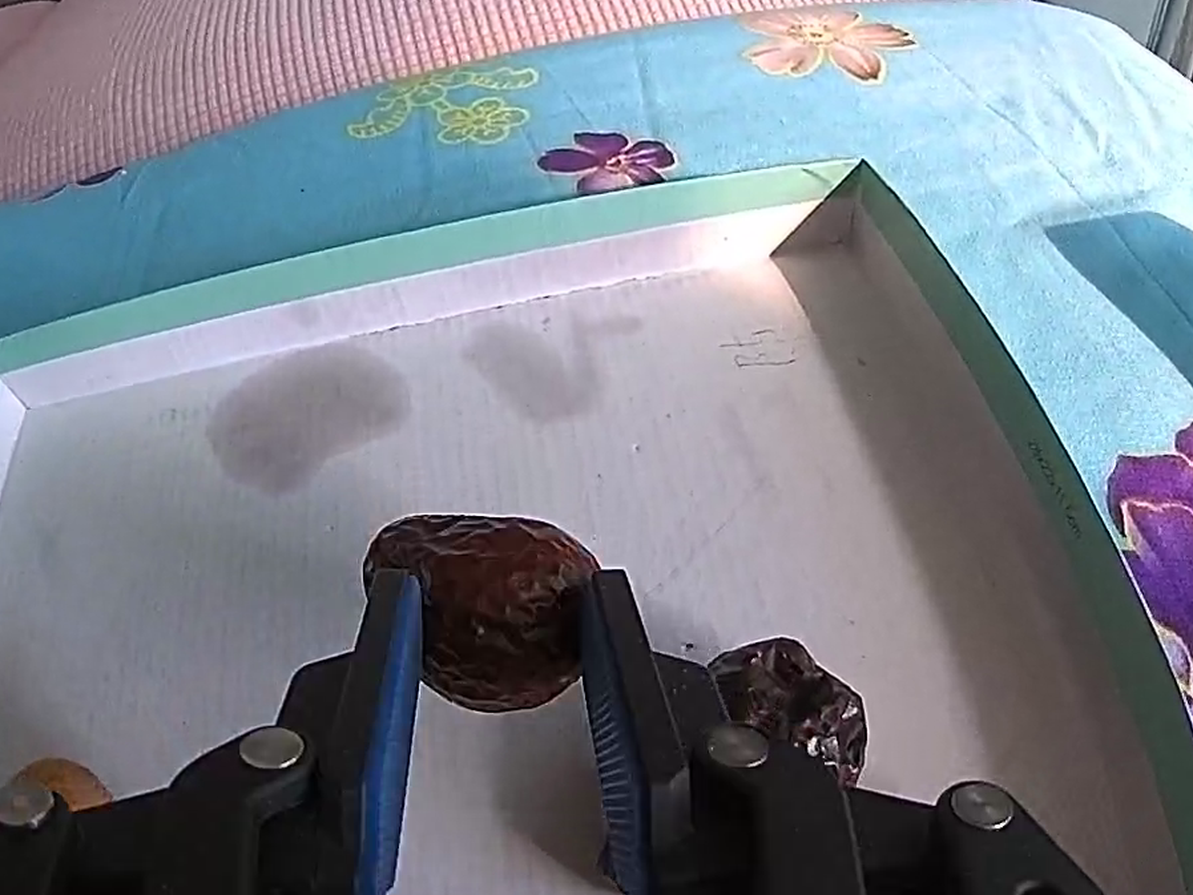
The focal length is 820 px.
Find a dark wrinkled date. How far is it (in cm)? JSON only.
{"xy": [498, 577], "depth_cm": 12.5}
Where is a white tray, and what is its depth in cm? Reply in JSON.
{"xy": [150, 500], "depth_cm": 21.9}
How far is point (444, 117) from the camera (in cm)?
32.3
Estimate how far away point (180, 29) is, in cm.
45.4
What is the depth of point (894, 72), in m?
0.297
